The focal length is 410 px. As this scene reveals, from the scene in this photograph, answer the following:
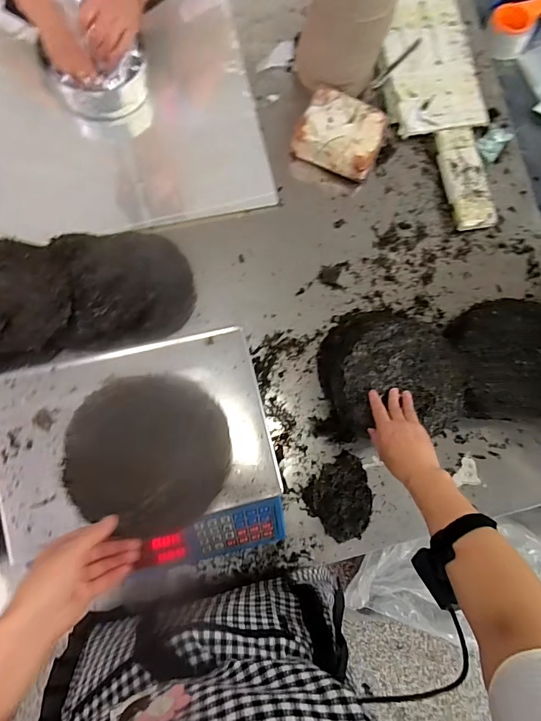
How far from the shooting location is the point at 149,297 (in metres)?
0.739

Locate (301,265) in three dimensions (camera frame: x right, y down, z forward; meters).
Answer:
(0.057, -0.171, 0.806)

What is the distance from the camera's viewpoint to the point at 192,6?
0.950 meters

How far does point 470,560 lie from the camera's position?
40.7cm

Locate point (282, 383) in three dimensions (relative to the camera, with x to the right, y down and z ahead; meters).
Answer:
(0.020, 0.045, 0.740)

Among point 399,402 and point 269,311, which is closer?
point 399,402

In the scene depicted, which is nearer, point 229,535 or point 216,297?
point 229,535

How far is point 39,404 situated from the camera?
50.1 centimetres

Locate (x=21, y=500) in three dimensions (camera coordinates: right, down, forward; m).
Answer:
(-0.299, 0.168, 0.470)

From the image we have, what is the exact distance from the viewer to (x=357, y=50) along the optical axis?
0.830 metres

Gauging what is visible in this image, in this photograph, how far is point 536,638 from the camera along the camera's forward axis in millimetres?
329

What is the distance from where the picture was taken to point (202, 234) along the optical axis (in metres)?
0.767

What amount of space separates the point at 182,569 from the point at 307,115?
2.718 feet

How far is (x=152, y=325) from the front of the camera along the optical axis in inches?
28.60

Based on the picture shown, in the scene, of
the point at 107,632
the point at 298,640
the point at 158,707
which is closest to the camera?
the point at 158,707

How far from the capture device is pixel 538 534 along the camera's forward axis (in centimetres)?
99.2

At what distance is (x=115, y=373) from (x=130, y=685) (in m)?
0.339

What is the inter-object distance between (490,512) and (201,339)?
2.050 feet

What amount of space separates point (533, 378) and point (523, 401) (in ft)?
0.173

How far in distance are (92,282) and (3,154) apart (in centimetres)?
29.4

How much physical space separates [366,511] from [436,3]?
103.9 centimetres

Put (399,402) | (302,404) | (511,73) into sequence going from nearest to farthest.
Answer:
(399,402)
(302,404)
(511,73)

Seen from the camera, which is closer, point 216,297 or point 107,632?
point 107,632
